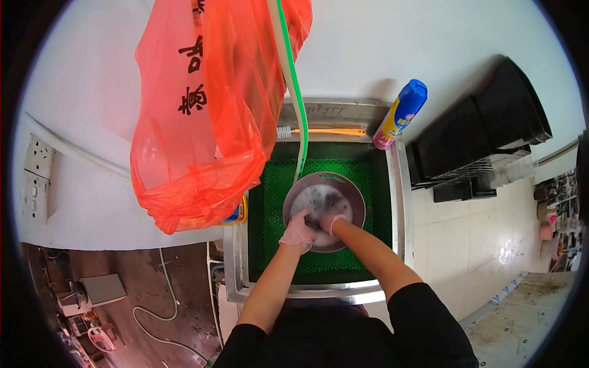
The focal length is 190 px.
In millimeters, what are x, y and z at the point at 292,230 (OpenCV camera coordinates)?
(-24, 126, 442)

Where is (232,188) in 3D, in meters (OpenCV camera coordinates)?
(-0.050, 0.007, 0.129)

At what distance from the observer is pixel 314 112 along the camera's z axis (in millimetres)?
522

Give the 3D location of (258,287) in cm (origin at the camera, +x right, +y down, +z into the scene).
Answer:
(-8.9, 22.3, 33.1)

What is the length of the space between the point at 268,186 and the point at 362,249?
50.5 centimetres

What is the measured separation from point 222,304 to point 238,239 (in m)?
1.004

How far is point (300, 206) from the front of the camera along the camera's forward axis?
622 millimetres

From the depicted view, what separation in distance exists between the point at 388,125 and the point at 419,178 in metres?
0.419

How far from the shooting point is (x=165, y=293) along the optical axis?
42.93 inches

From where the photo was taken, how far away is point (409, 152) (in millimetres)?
787

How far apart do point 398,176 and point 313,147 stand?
328mm

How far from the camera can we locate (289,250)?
408 mm

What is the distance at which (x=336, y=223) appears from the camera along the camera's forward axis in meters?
0.498

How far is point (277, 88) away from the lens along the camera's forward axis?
9.95 inches

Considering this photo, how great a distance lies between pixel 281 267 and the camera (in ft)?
1.228

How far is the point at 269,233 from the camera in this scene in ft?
2.415
